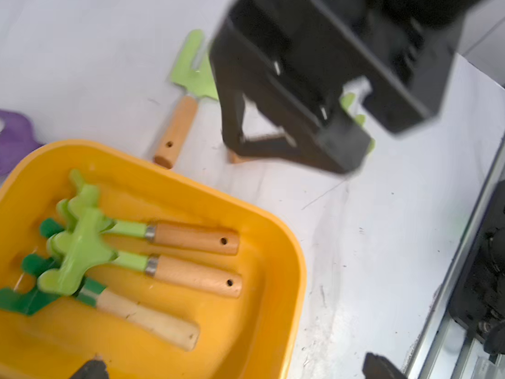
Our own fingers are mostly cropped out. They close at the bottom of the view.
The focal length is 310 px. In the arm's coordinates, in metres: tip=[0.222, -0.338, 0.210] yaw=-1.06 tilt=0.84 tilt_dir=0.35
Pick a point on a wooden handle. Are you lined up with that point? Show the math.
Wooden handle: pixel (178, 272)
Going straight down, the gripper lands at: (192, 338)
Gap right in the image ≈ -0.013 m
Gap up in the image ≈ 0.050 m
Image right, in the arm's axes = (cos(yaw), sin(yaw)) = (cos(-1.06), sin(-1.06)) = (0.489, -0.872)
Image up, in the arm's axes = (-sin(yaw), cos(yaw)) = (0.872, 0.489)
Move = gap right × image right + gap up × image up = -0.013 × (0.489, -0.872) + 0.050 × (0.872, 0.489) = (0.037, 0.036) m
New position = tip + move = (0.222, -0.338) + (0.037, 0.036) = (0.259, -0.302) m
Length of the move = √(0.037² + 0.036²) = 0.052 m
Lined up (within 0.02 m)? 0.052 ≥ 0.02, so no
